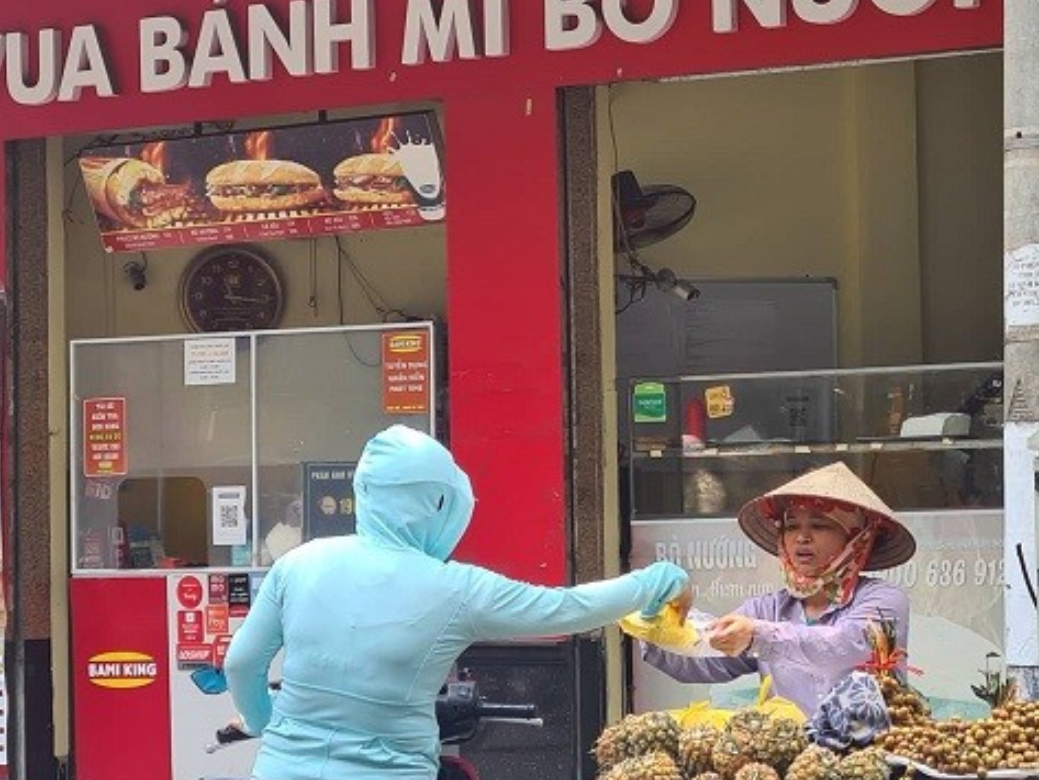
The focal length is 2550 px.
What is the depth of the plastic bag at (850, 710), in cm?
530.5
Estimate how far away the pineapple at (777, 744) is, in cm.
528.5
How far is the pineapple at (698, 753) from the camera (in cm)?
538.3
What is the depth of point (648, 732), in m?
5.480
